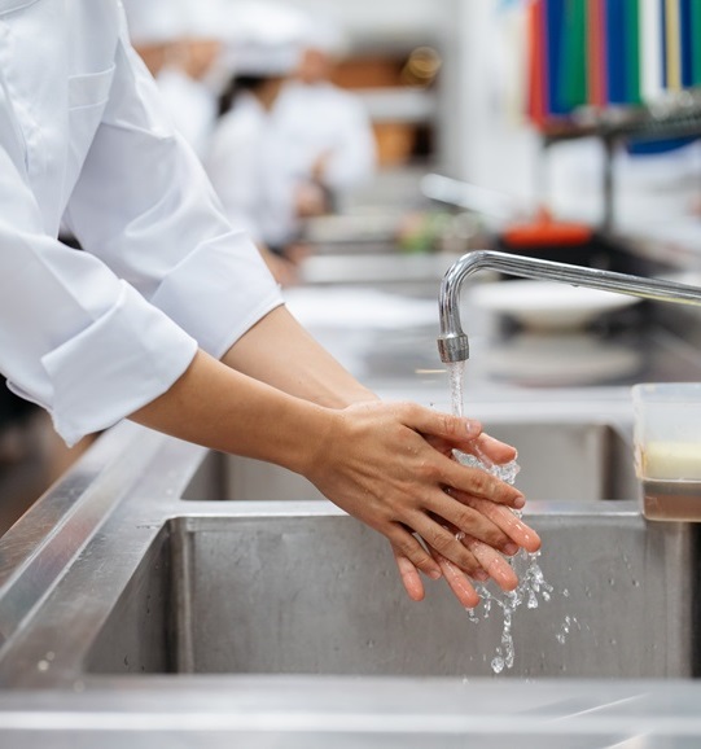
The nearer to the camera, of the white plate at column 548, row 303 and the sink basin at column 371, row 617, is the sink basin.
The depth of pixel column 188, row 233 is 1.6 m.
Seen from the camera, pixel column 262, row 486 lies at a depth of 1.9 m.
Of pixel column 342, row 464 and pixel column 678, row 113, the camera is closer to pixel column 342, row 464.
